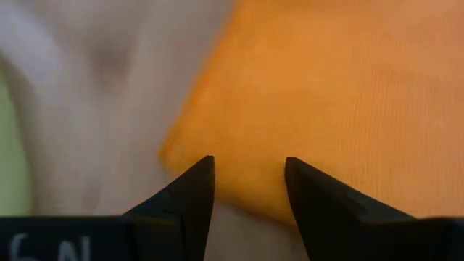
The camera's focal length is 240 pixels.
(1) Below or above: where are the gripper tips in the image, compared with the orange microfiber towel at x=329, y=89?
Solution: In the image, the gripper tips are below the orange microfiber towel at x=329, y=89.
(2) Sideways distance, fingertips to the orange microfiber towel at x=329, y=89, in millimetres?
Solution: Looks like 40 millimetres right.
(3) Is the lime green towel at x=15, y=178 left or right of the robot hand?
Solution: Left, judging by the image.
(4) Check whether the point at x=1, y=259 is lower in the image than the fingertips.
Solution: Yes.
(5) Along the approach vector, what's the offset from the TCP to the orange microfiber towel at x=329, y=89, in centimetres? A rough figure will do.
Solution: 3 centimetres.
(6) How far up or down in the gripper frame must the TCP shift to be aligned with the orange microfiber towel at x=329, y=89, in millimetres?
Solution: You'd move 33 millimetres up.
